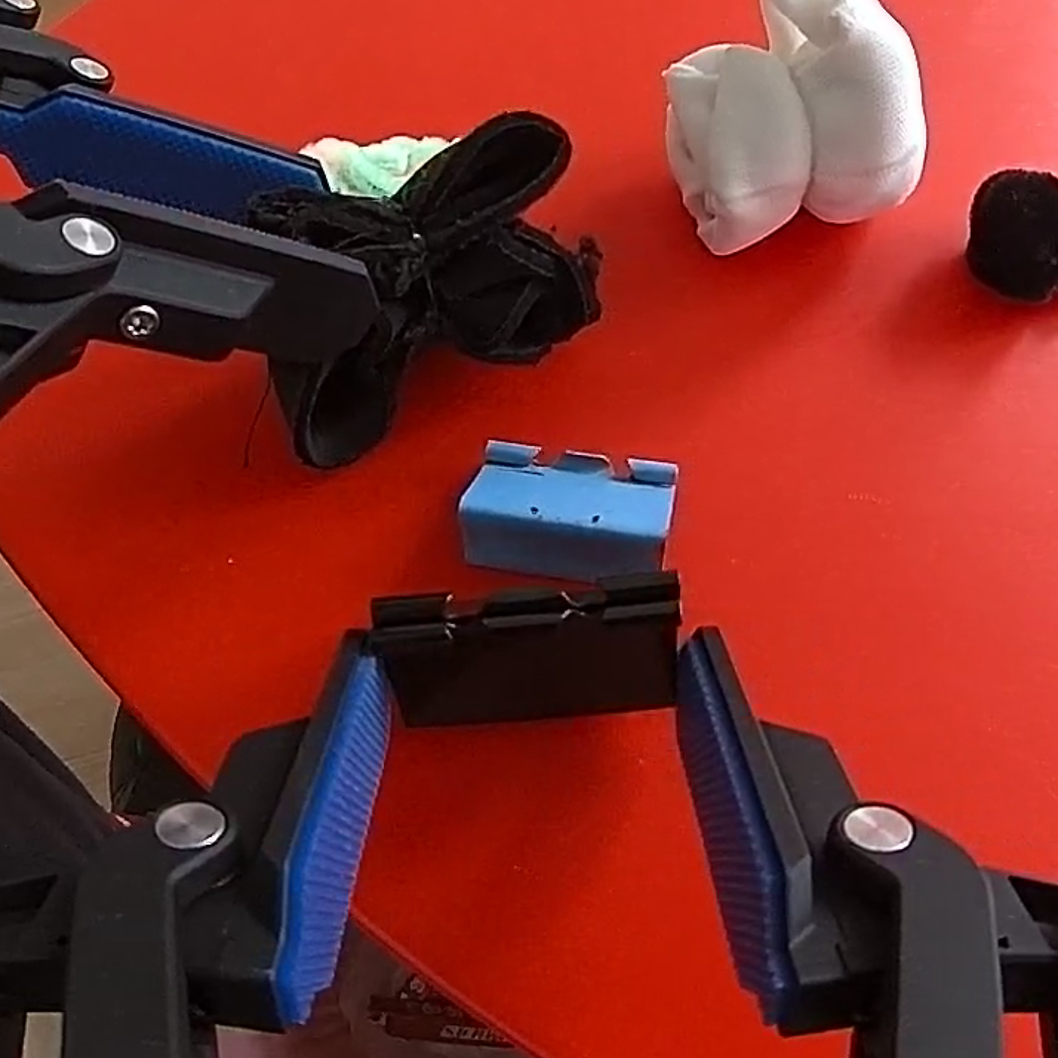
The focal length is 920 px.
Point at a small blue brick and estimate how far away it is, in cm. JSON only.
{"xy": [571, 517], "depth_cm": 13.6}
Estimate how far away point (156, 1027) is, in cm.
5.2
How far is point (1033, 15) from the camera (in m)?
0.21
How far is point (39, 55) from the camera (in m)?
0.12
